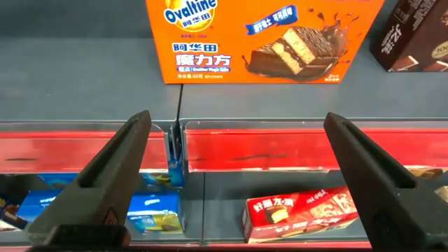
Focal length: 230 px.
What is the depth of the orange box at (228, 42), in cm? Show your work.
Physical size ≈ 16.6 cm
Opposite edges: (155, 42), (361, 42)
Size in pixels = 361 - 155 = 206 px
Depth = focal length * physical size / size in pixels = 230 * 16.6 / 206 = 18.5 cm
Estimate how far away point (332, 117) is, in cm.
11.6
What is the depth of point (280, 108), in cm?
20.0
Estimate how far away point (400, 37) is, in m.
0.213
